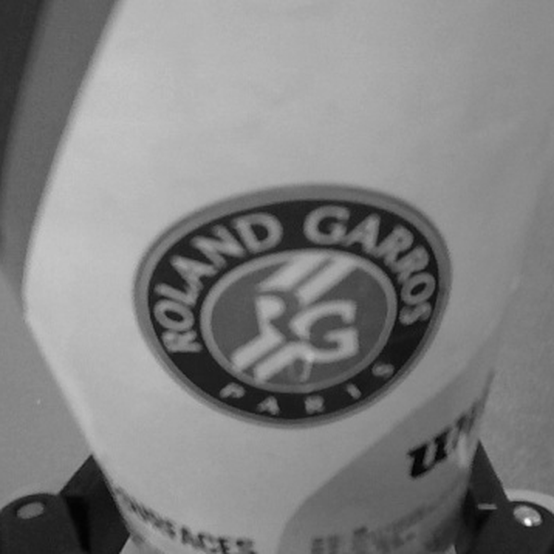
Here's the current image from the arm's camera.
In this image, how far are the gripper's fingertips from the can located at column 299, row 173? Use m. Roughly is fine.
0.13 meters.
